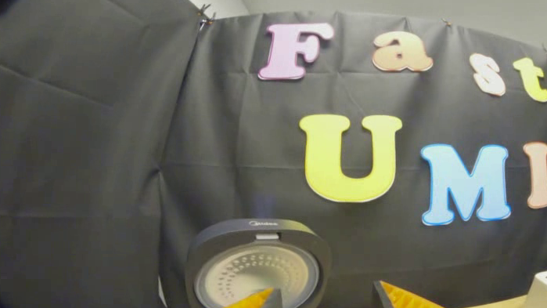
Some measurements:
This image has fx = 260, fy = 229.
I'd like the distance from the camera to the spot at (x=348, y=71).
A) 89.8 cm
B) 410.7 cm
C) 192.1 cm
A

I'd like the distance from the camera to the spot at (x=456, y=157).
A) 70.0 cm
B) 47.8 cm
A

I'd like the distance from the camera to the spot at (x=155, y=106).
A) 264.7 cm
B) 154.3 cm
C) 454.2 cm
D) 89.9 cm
D

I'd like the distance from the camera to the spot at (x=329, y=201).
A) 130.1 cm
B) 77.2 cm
B

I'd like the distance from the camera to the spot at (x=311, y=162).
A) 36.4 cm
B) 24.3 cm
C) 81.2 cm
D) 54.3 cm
C

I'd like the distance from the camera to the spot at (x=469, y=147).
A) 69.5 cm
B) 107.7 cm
A

